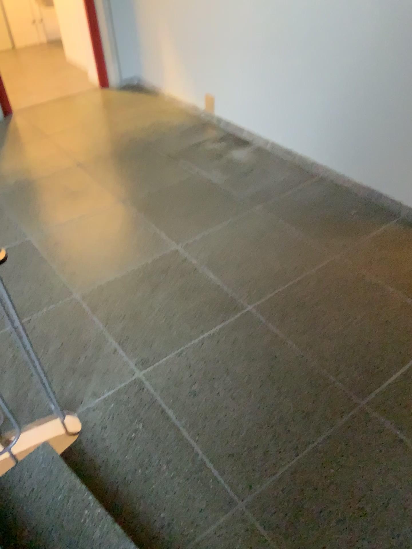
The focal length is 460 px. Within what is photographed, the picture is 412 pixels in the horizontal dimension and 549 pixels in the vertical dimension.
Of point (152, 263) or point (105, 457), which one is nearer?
point (105, 457)

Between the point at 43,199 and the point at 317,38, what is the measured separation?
218 cm

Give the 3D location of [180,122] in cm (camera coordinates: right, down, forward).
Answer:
(-23, -137, 427)

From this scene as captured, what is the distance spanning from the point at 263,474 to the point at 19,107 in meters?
4.43

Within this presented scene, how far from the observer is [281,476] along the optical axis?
1.72 m

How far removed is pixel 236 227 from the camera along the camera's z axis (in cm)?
296

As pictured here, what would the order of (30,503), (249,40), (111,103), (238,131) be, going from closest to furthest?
(30,503) → (249,40) → (238,131) → (111,103)

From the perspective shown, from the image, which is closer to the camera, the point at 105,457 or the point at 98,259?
the point at 105,457

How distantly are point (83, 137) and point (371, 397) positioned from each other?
3.31 metres

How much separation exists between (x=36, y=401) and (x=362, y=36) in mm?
2665

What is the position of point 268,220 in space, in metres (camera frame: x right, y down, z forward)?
(0.41, -0.31, 3.00)

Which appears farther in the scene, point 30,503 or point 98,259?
point 98,259

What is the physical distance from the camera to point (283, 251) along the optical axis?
2754 mm

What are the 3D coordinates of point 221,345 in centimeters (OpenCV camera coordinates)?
(8, 37, 222)

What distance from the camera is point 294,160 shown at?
3523mm

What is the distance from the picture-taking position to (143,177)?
11.5 ft

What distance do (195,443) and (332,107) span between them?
7.67ft

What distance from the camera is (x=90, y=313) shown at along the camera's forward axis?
2424 millimetres

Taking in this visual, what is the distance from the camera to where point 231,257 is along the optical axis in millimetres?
2729

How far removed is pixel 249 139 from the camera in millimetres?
3852

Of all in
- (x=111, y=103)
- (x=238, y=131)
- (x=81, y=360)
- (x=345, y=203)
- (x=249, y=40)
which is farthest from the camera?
(x=111, y=103)

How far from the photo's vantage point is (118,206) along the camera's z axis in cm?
321

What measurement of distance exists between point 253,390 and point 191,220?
137 centimetres
